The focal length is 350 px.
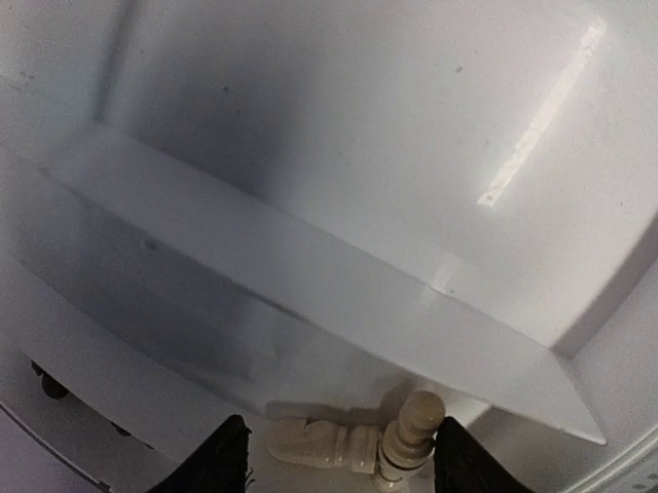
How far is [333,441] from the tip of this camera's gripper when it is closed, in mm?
16

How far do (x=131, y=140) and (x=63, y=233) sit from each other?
0.180 ft

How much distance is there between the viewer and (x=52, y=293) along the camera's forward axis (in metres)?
0.11

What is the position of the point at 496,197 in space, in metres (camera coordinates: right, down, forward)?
(0.035, -0.013, 0.070)

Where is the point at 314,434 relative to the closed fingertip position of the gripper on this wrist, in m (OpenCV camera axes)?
(-0.009, 0.008, 0.014)

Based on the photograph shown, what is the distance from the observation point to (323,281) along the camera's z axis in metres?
0.07

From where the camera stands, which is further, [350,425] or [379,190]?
[350,425]

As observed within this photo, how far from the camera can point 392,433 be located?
0.10 m

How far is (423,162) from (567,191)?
3.5 centimetres

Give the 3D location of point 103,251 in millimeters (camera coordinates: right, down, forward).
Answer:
(-79, -2, 98)

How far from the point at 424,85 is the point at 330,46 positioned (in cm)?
2.1

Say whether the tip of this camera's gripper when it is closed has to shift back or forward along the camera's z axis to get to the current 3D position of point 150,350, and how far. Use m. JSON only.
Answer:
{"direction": "forward", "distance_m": 0.021}

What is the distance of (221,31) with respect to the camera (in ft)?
0.21

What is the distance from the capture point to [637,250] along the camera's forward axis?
0.07 meters

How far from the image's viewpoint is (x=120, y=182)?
0.204 ft

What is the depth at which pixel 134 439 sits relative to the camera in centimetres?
14.6

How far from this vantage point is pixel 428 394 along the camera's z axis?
91 mm

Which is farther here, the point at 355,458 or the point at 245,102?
the point at 355,458

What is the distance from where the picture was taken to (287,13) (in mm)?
60

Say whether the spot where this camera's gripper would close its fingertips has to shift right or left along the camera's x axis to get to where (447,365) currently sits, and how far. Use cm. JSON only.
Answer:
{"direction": "right", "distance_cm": 2.0}

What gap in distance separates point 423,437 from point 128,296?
0.345ft

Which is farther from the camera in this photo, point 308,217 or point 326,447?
point 326,447

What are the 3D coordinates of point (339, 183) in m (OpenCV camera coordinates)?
(0.000, -0.016, 0.075)

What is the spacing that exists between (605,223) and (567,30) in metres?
0.05

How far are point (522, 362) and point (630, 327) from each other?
33 millimetres
